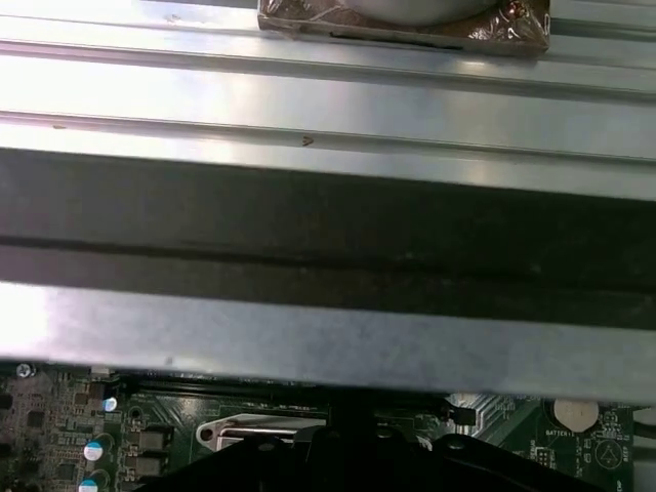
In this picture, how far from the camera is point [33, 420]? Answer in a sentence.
It's 6.9 in away.
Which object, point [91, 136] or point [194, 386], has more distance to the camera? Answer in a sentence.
Point [91, 136] lies farther out.
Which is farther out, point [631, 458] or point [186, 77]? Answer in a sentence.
Point [186, 77], it's more distant.
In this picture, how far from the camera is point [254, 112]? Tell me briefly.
About 8.6 in from the camera.
